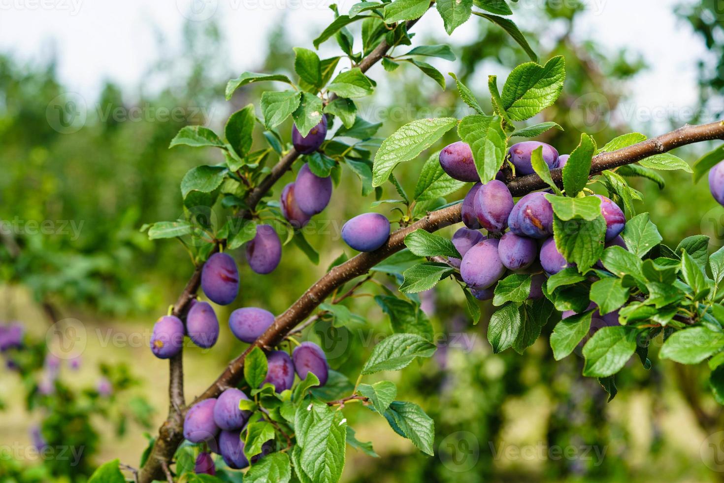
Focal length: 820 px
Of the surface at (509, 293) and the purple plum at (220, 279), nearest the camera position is the surface at (509, 293).
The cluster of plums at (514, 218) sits 59.7 cm from the camera.
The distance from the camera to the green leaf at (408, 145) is 60.3 cm.
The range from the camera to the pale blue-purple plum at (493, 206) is 61.2 cm.
